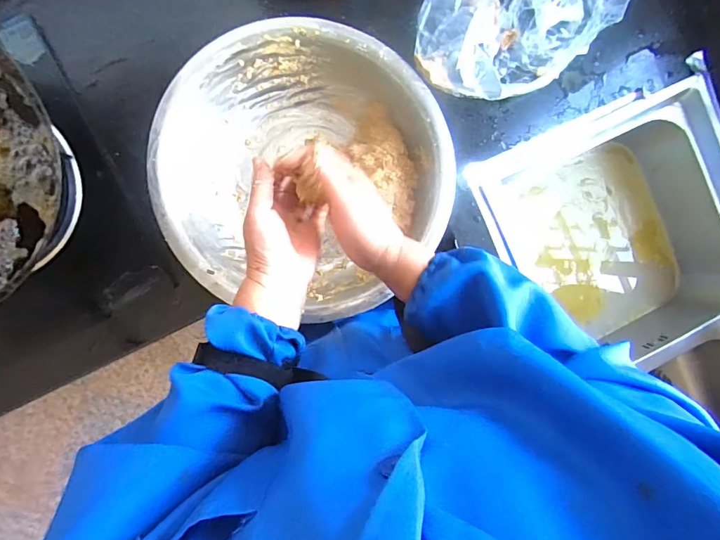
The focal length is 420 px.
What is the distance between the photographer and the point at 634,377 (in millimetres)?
313

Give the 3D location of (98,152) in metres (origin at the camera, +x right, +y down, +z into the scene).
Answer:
(-0.361, -0.163, 0.603)

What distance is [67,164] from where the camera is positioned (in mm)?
580

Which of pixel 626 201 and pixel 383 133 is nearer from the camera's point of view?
pixel 383 133

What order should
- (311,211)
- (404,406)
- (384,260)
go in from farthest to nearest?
(311,211) > (384,260) > (404,406)

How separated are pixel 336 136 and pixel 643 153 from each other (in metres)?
0.598

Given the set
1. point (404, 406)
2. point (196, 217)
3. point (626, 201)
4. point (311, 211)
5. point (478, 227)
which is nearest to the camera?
point (404, 406)

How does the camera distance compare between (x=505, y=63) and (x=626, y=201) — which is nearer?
(x=505, y=63)

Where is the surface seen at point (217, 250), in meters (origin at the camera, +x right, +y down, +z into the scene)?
(-0.189, -0.026, 0.568)

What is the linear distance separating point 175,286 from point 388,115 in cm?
39.9

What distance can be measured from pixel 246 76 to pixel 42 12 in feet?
0.980

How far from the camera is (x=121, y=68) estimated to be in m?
0.621

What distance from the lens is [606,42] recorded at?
24.41 inches

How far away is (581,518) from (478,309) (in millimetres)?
186

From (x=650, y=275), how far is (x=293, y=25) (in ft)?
2.559

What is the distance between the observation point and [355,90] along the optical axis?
0.606 meters

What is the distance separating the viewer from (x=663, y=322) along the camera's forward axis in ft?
2.452

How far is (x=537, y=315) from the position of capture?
358 mm

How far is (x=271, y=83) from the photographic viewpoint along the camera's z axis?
0.587 metres

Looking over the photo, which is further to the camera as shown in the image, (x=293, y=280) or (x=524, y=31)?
(x=524, y=31)

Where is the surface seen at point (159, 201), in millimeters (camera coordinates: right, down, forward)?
(-240, -83, 520)

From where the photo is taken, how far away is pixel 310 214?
48.4cm

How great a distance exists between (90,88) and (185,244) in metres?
0.286
